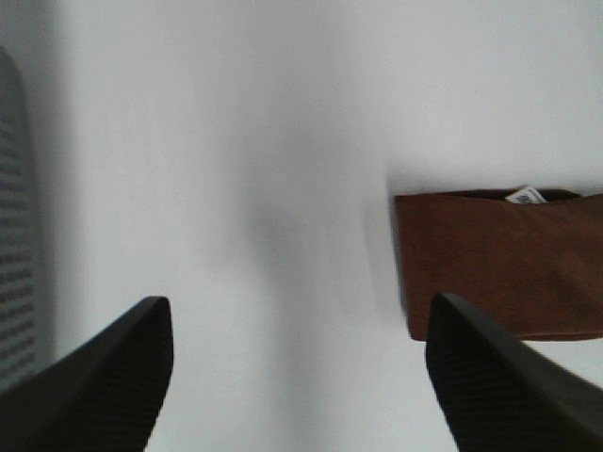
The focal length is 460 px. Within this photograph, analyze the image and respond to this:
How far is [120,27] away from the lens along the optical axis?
34.1cm

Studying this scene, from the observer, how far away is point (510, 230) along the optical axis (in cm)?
31.2

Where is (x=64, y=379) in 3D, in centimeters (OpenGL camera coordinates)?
(-3.9, -2.9, -7.9)

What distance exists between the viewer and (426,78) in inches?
14.12

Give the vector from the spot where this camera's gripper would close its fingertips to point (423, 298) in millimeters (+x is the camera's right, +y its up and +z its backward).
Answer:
(83, -31, -193)

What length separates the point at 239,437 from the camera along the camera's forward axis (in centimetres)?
34.0

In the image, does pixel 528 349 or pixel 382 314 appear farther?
pixel 382 314

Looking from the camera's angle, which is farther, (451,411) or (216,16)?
(216,16)

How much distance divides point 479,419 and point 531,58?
0.345 meters

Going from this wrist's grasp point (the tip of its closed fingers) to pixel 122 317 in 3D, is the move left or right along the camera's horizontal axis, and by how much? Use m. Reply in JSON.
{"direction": "left", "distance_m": 0.039}

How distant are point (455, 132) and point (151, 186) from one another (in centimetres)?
23.3

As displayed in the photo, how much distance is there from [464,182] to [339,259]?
11.3 centimetres

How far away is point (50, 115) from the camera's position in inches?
13.18

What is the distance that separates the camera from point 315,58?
0.352 metres

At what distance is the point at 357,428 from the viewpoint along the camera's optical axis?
34.5cm

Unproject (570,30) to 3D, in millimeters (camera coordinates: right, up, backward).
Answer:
(213, 137, -369)

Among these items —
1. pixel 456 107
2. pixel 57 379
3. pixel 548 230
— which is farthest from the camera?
pixel 456 107

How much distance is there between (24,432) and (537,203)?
0.347m

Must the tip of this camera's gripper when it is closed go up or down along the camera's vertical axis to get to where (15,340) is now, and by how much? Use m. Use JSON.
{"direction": "down", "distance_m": 0.042}

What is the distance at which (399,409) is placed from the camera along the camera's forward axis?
0.348 metres

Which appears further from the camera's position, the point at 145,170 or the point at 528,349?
the point at 145,170

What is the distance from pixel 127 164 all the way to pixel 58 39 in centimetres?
10.2

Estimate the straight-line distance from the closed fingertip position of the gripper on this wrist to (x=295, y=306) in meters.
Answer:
0.229

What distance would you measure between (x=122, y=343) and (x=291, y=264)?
10.15 inches

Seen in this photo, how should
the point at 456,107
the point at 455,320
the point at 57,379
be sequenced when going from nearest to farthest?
the point at 57,379
the point at 455,320
the point at 456,107

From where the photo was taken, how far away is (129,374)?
3.64 inches

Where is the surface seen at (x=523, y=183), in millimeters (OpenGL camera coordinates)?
(172, 17, -361)
